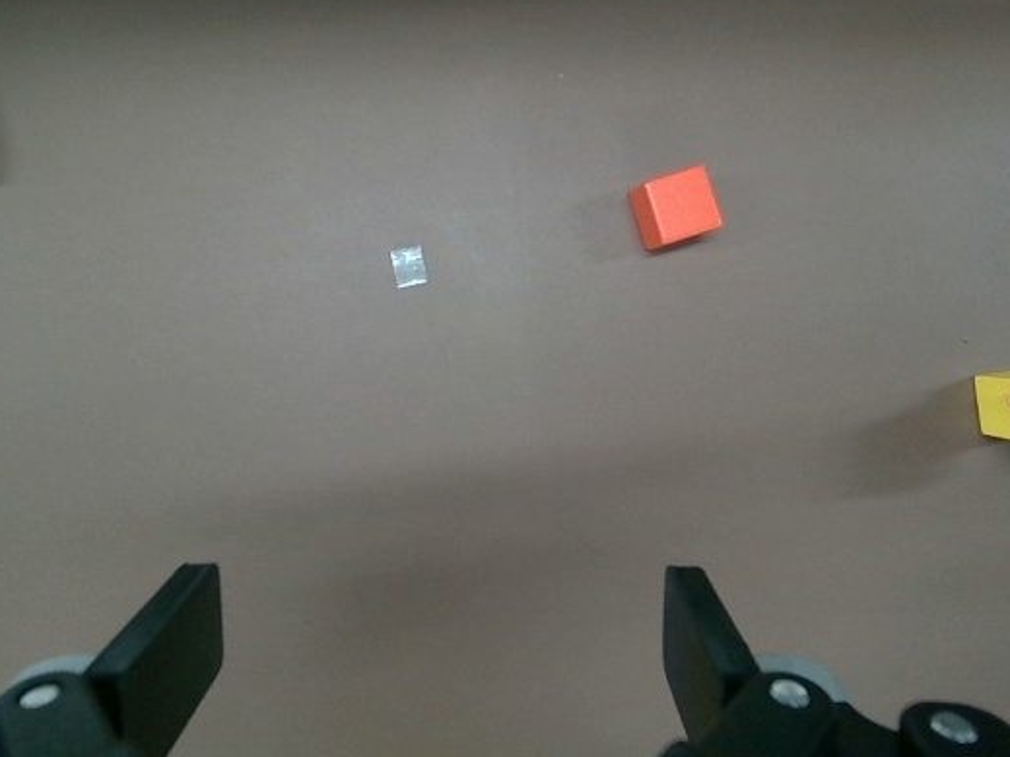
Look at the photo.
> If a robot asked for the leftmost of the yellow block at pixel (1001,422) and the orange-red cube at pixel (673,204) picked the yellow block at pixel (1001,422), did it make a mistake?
yes
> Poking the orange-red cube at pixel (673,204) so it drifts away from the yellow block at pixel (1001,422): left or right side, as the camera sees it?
right
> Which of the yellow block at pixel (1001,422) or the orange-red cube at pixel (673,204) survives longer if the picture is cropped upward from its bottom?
the orange-red cube
